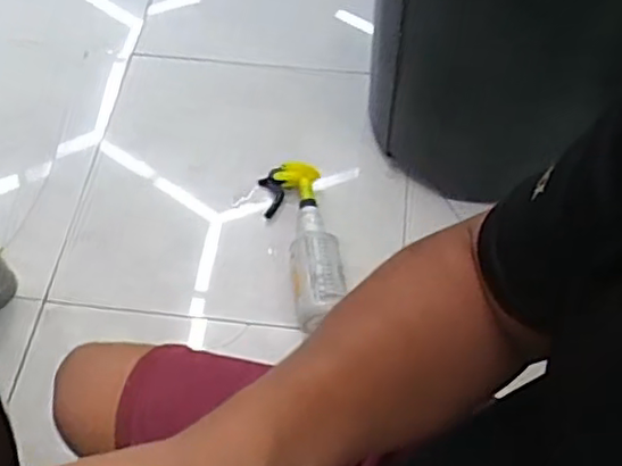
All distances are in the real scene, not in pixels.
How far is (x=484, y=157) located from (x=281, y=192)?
37.0 centimetres

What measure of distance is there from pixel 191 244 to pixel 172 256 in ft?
0.15

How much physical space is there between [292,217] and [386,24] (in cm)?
35.9

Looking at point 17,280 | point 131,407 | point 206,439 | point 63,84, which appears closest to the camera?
point 206,439

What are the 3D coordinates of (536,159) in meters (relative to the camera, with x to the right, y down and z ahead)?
(0.406, -0.132, 1.350)

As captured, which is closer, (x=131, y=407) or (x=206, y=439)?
(x=206, y=439)

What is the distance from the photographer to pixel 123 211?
50.69 inches

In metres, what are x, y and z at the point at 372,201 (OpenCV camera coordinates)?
(0.108, -0.055, 1.316)

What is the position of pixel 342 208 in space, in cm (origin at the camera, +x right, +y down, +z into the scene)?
(5.5, -4.2, 129.2)

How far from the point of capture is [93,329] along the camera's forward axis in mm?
1247

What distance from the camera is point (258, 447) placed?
310mm

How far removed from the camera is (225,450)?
0.30 metres

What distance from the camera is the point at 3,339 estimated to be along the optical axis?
1.22m

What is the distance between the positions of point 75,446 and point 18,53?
3.630ft

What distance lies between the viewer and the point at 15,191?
1494 millimetres

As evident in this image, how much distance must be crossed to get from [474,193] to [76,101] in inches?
34.83

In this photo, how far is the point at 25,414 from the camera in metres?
1.20

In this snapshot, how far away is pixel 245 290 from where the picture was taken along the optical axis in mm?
1261

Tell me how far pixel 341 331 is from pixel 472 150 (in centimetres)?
98.7

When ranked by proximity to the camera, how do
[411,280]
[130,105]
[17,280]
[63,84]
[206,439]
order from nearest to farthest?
[206,439], [411,280], [17,280], [130,105], [63,84]

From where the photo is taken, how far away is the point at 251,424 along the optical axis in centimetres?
32.0

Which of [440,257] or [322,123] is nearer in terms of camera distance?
[440,257]
